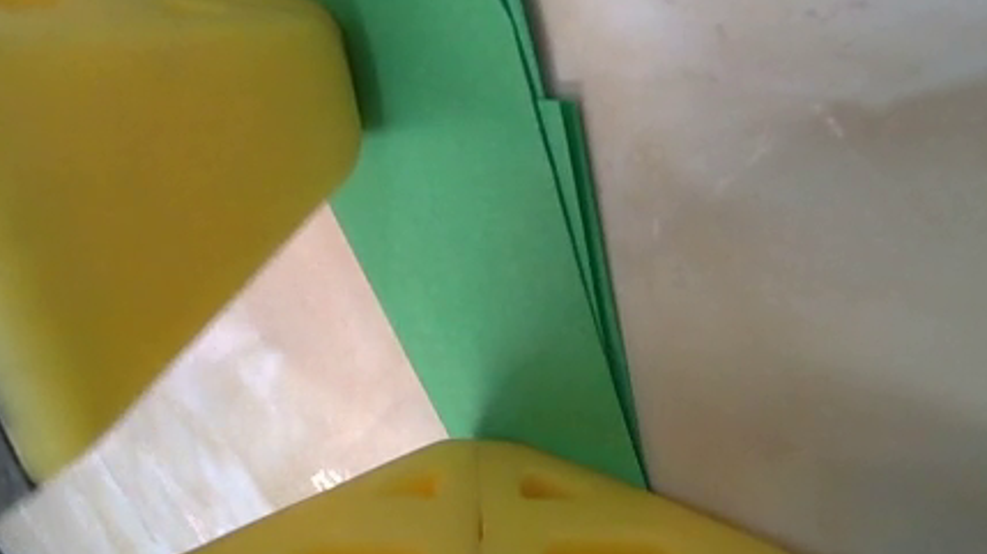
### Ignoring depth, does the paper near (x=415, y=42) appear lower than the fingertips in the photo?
no

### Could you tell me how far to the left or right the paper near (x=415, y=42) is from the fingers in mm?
left by 6

